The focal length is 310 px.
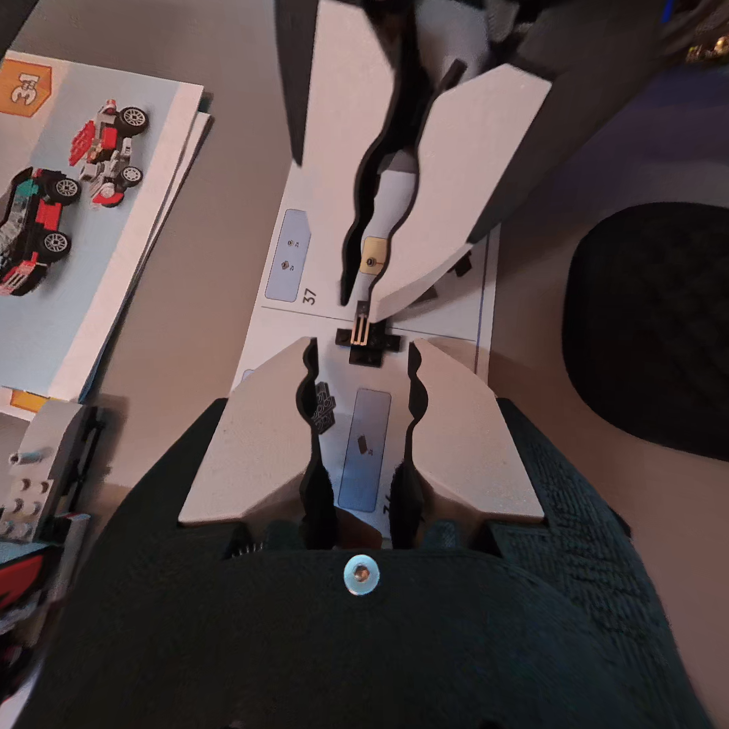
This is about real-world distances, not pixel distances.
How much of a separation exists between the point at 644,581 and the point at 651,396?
0.117 meters

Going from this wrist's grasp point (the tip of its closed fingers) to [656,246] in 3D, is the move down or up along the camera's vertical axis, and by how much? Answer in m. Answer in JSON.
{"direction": "up", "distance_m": 0.049}

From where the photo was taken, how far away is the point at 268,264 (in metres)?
0.169

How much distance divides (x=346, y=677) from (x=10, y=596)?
0.148 m

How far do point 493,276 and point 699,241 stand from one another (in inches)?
3.79

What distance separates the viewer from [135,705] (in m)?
0.038

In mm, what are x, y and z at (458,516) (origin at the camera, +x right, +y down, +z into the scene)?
(20, 32, 64)

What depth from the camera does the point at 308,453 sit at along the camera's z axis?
0.075m

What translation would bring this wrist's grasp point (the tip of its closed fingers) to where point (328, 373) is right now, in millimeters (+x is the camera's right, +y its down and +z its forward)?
(-18, 14, 12)

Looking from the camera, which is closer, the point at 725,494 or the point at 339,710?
the point at 339,710

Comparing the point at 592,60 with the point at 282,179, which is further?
the point at 282,179

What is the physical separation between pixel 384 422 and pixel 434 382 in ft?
0.188

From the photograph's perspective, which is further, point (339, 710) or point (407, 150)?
point (407, 150)

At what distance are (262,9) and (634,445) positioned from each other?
13.74 inches

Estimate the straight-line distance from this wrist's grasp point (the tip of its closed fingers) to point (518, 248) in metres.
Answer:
0.106

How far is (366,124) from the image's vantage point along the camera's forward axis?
93 mm

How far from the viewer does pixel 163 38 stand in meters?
0.202

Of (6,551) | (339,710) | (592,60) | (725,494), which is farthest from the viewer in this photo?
(725,494)

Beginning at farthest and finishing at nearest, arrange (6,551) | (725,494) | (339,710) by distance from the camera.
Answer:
(725,494), (6,551), (339,710)

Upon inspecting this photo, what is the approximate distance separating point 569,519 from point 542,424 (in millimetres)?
101

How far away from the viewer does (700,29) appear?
0.093 meters

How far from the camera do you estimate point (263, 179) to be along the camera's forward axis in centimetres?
18.0

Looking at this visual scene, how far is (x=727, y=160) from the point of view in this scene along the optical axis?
0.183 meters

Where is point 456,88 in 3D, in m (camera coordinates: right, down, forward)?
(0.024, -0.073, 0.080)

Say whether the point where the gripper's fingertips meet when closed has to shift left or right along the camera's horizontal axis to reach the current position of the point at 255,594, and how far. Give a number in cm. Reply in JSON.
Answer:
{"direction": "left", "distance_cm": 1.6}

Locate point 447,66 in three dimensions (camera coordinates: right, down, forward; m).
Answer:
(0.025, -0.091, 0.093)

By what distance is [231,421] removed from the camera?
0.084 m
